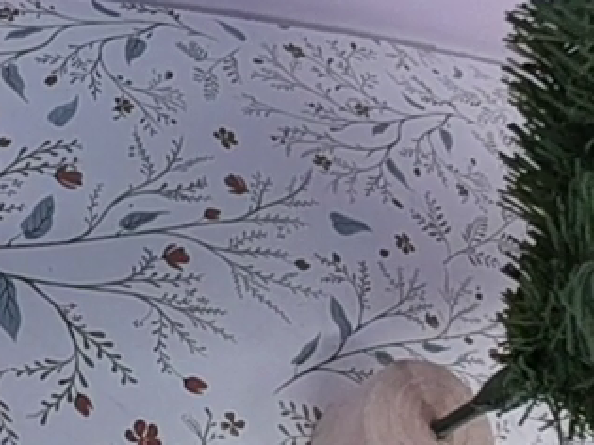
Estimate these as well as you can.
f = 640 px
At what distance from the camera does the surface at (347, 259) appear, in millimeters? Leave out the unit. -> 406
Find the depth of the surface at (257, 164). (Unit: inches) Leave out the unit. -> 16.5
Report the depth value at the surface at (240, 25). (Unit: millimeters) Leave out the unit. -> 511
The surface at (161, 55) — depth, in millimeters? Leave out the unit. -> 439
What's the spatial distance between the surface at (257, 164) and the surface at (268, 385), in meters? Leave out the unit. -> 0.155
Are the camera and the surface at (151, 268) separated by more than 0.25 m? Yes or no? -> Yes.
